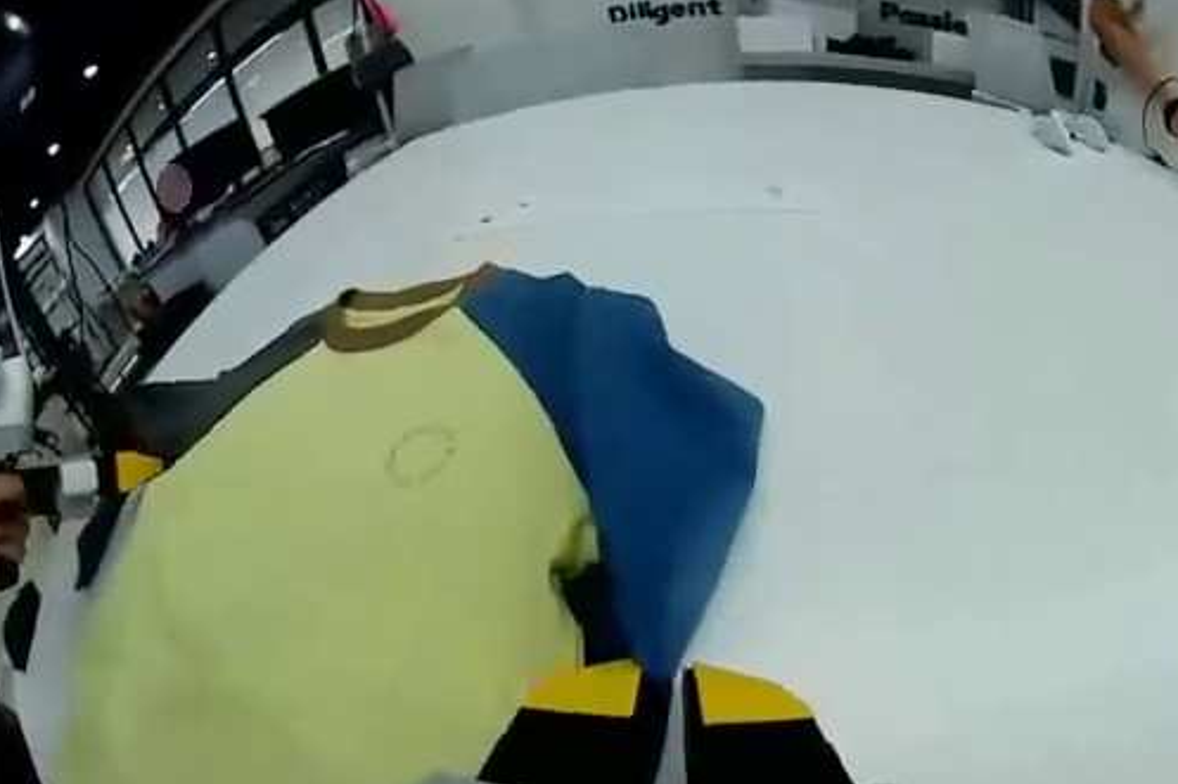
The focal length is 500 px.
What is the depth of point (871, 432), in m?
0.175
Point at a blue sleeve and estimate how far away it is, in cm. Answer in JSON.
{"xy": [660, 434], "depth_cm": 16.1}
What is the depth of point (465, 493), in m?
0.175
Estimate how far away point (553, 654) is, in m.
0.133
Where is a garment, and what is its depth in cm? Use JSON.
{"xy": [328, 619], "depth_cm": 14.5}
